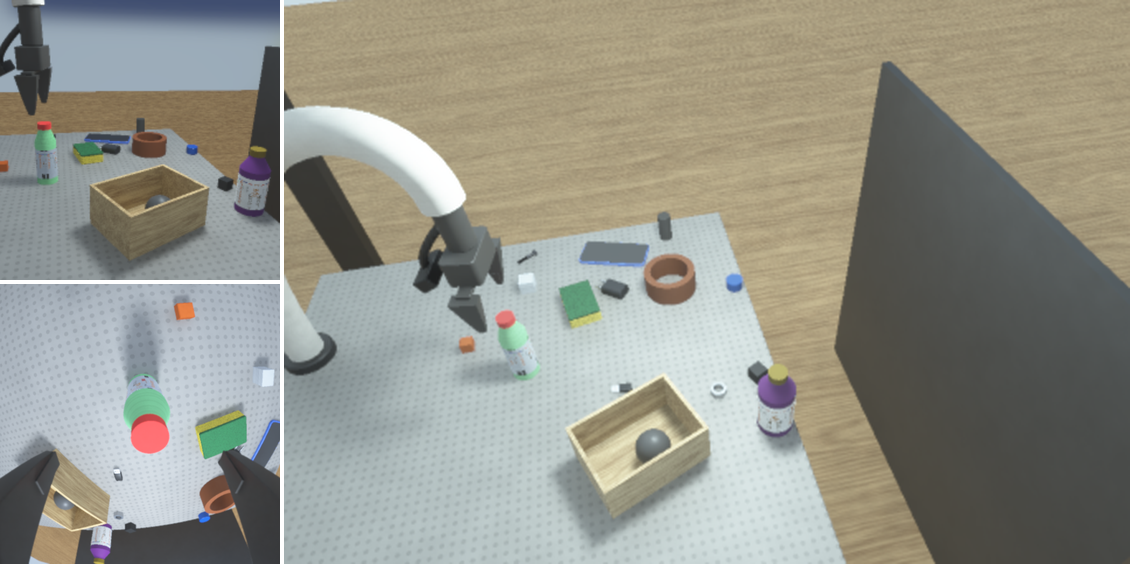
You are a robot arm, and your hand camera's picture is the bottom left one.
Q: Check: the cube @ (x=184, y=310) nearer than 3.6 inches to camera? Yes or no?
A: No
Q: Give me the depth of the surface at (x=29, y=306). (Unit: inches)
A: 6.8 inches
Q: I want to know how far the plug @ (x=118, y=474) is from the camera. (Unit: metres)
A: 0.325 metres
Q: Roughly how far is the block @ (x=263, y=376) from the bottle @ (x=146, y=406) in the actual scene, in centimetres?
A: 22.3 centimetres
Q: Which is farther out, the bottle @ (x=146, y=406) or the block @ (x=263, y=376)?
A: The block
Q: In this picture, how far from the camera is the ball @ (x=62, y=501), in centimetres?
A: 30.6 centimetres
